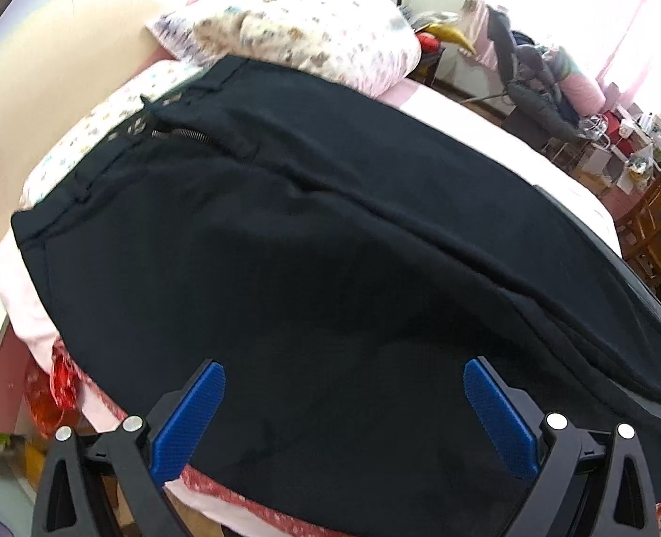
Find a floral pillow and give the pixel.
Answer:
(299,23)

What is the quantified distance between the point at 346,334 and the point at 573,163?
2131 millimetres

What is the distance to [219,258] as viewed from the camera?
180mm

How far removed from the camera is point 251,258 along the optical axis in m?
0.180

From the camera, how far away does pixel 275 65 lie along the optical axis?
12.61 inches

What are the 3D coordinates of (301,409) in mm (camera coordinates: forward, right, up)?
(153, -18, -81)

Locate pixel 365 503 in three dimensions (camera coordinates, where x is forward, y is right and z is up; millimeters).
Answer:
(127, 18, -137)

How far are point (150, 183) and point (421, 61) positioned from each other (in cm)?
175.3

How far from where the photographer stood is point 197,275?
17.5cm

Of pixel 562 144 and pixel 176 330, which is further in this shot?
pixel 562 144

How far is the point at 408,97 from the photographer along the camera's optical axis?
0.882 metres

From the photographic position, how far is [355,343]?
0.172 meters

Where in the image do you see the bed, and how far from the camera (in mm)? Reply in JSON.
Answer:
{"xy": [512, 146], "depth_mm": 848}

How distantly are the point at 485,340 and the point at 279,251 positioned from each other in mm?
148

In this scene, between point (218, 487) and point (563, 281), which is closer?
point (218, 487)

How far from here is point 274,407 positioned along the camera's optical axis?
0.151m

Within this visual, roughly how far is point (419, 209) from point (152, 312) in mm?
211

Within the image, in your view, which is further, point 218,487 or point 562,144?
point 562,144

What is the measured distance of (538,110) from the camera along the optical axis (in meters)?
0.994
